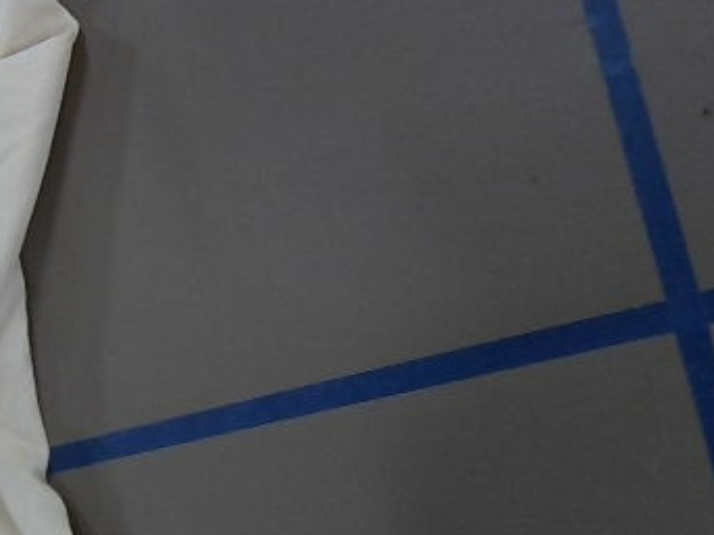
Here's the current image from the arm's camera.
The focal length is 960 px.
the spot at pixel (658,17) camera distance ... 29.7 centimetres
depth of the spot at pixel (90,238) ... 35.7 centimetres
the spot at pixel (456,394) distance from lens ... 32.1 centimetres
